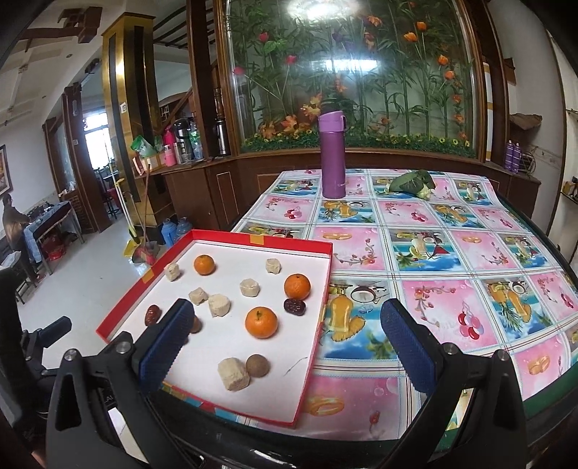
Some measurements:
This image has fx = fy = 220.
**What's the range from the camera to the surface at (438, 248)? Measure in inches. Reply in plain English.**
In this image, the depth of the surface at (438, 248) is roughly 13.2 in.

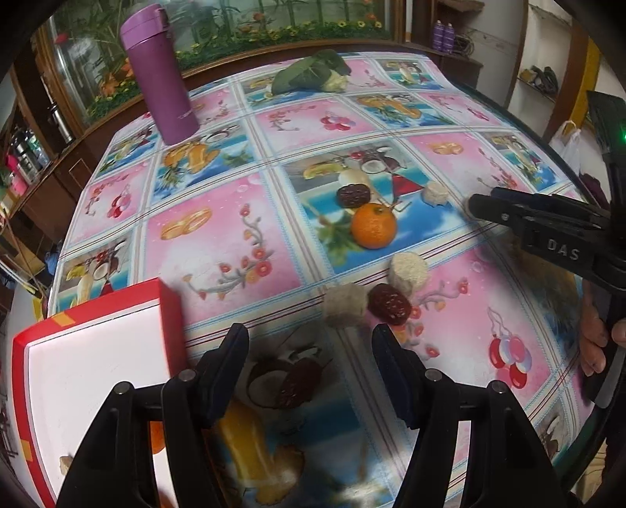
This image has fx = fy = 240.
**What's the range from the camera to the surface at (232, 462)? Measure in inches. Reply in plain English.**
In this image, the depth of the surface at (232, 462) is roughly 3.9 in.

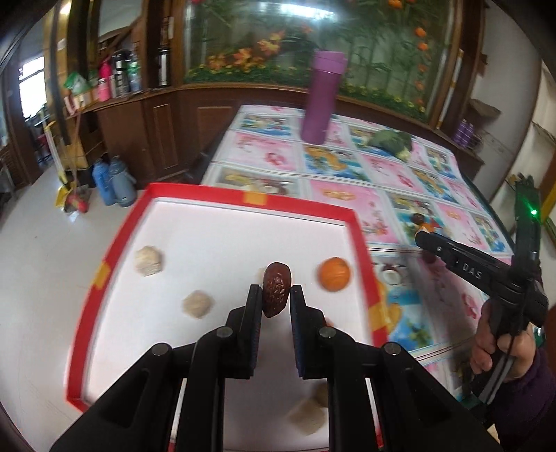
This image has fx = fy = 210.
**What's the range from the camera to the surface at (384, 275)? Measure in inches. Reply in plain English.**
In this image, the depth of the surface at (384, 275) is roughly 9.1 in.

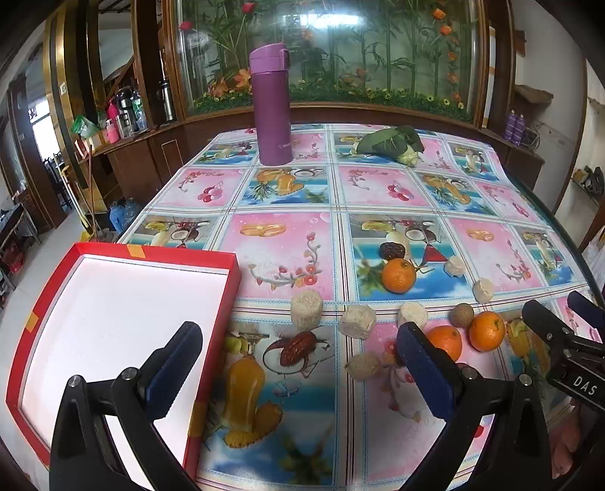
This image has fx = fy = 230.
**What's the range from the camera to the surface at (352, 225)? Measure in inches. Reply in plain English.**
In this image, the depth of the surface at (352, 225) is roughly 10.5 in.

